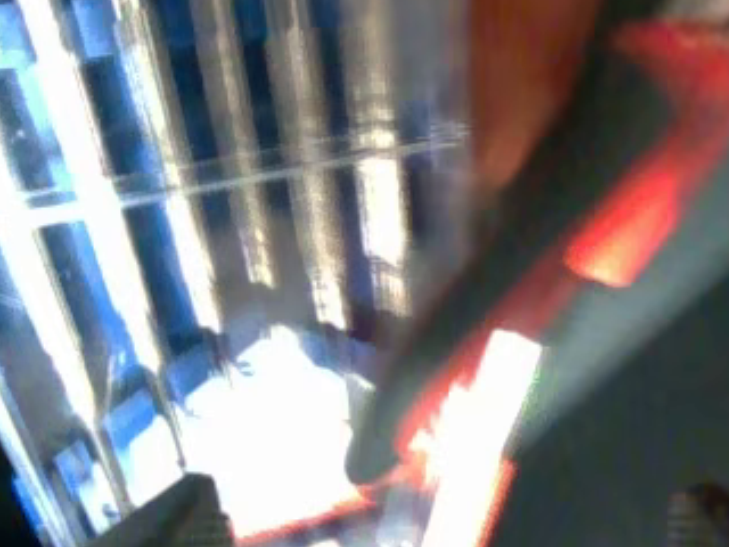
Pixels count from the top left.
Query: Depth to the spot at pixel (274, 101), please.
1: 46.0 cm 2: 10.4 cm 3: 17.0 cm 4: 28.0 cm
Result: 2
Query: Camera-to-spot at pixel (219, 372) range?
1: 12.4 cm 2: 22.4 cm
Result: 1
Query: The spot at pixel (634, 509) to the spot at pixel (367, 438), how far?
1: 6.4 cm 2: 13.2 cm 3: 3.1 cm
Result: 1
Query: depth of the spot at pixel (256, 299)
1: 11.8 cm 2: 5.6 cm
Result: 1
